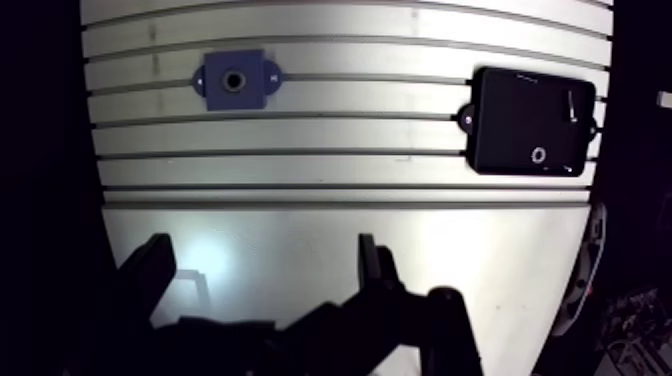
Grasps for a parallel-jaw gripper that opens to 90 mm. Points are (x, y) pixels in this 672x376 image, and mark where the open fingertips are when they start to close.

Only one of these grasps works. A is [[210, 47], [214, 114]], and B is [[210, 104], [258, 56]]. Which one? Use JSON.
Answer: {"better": "A", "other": "too_narrow"}

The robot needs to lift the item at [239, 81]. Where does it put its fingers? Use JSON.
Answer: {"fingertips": [[245, 44], [247, 113]]}

